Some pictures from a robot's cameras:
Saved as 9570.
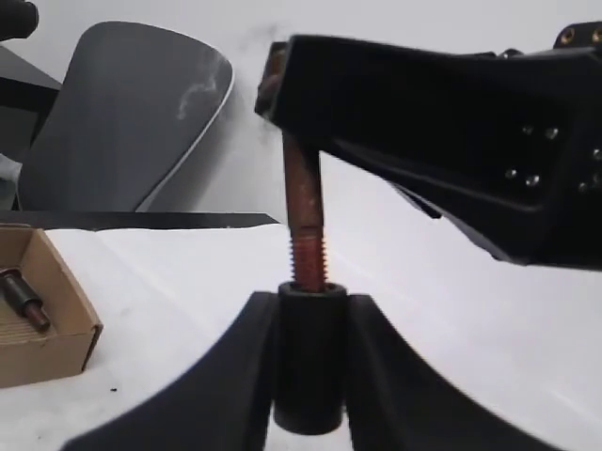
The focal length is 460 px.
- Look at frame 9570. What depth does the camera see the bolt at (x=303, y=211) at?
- 4.4 inches
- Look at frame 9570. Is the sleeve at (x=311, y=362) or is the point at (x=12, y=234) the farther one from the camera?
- The point at (x=12, y=234)
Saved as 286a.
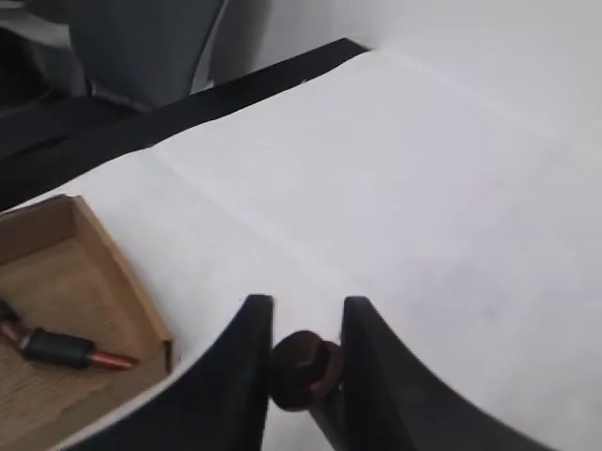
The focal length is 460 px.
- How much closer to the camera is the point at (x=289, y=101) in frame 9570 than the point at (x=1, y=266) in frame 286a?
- 9.2 inches
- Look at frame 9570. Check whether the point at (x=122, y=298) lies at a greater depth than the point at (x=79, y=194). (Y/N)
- N
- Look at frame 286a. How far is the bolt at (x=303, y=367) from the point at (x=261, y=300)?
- 0.8 inches
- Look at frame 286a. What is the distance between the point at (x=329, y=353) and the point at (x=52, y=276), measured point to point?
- 11.3 inches
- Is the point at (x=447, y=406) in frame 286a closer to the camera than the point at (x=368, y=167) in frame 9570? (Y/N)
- Y
